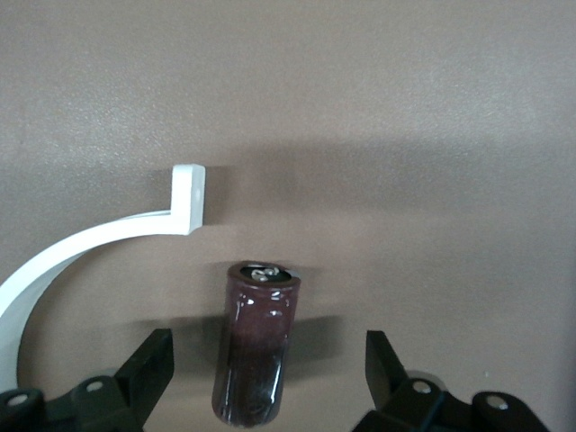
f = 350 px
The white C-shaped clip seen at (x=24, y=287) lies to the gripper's left.
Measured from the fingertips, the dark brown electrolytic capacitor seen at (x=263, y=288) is 2 in away.
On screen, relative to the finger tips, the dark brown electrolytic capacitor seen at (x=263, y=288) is higher.
